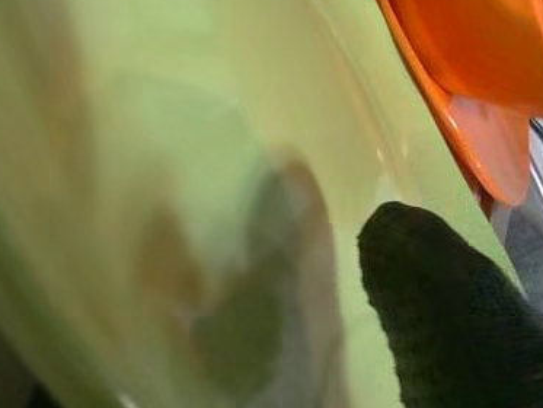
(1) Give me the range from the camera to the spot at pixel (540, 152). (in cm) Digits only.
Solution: 51.9
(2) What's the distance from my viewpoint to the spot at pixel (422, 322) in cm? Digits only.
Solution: 7.2
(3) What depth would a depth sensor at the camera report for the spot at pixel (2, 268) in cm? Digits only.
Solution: 7.5
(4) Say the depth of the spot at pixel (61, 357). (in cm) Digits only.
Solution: 7.1
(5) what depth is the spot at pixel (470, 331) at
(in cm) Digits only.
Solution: 6.8
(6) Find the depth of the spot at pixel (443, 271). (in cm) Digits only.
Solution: 7.6
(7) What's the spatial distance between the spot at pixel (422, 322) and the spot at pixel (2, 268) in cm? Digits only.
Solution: 5.4
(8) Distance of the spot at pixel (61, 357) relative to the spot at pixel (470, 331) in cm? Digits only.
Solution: 4.9
